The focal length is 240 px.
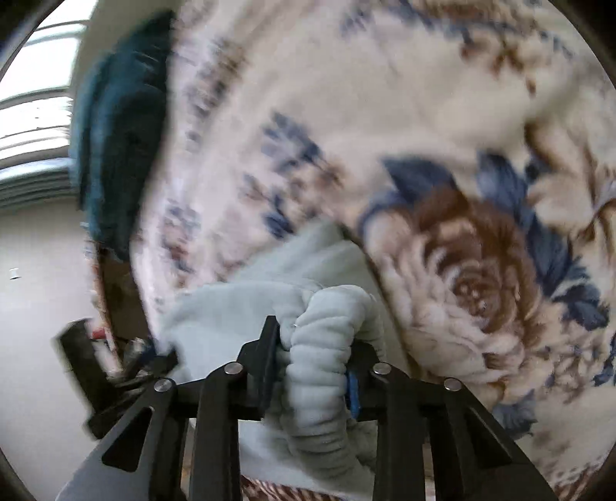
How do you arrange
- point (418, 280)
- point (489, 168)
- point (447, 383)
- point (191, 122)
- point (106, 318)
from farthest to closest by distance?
point (106, 318) → point (191, 122) → point (418, 280) → point (489, 168) → point (447, 383)

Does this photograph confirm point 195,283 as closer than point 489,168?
No

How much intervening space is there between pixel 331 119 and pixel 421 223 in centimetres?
11.8

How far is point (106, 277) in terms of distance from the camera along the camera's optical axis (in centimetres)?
119.5

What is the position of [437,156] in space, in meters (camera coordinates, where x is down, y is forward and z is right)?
(-0.071, 0.133, 0.090)

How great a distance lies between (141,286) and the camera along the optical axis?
733 mm

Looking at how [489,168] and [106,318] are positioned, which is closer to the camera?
[489,168]

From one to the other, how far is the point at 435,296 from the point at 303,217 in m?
0.13

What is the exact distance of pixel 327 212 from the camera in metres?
0.20

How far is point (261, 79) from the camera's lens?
0.747 feet

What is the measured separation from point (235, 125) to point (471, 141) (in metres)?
0.27

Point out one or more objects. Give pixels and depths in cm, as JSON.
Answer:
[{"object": "waistband", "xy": [323, 347], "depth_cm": 8.8}]

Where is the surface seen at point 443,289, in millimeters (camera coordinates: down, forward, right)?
(19, 143, 95)

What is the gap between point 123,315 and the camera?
123.8 centimetres

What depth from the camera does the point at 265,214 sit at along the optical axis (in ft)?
0.81

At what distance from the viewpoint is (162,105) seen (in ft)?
1.32

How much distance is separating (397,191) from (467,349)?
4.97 inches

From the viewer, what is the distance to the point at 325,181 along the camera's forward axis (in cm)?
19.4
